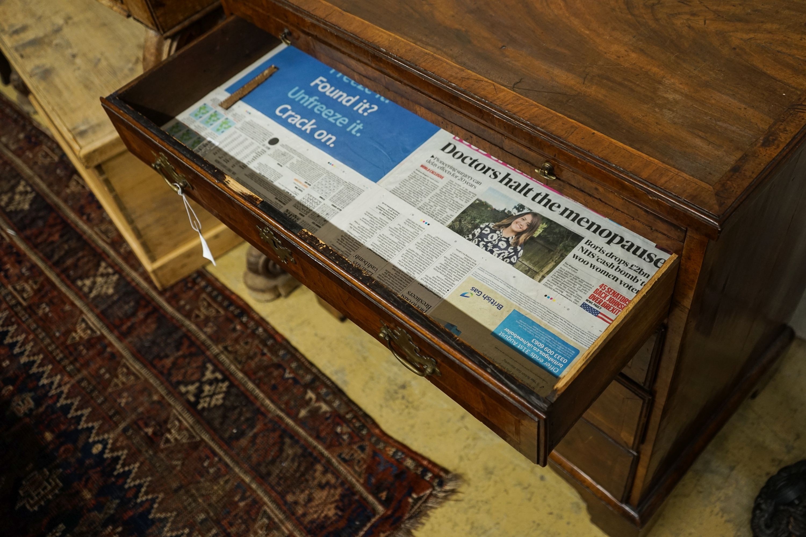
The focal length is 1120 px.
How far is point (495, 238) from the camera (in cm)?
129.2
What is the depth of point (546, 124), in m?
1.188
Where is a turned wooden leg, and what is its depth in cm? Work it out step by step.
Location: (266, 278)
Edges: (247, 259), (287, 295)
Span in pixels = √((287 − 247)² + (295 − 259)²) = 54 px
Actual span ≈ 9.8 cm
Distance from the camera = focal length × actual span / span in pixels = 1120 × 9.8 / 54 = 203.3 cm
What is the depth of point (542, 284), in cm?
124.4
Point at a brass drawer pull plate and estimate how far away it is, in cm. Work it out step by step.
Location: (408, 352)
Edges: (380, 327), (441, 376)
Span in pixels = √((441 − 380)² + (376 − 327)²) = 78 px
Actual span ≈ 8.4 cm
Distance from the camera = focal length × actual span / span in pixels = 1120 × 8.4 / 78 = 120.6 cm
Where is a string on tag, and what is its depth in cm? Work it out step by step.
Location: (196, 225)
Edges: (176, 183), (213, 266)
Span in pixels = √((213 − 176)² + (266 − 183)²) = 91 px
Actual span ≈ 15.2 cm
Distance from the camera = focal length × actual span / span in pixels = 1120 × 15.2 / 91 = 187.1 cm
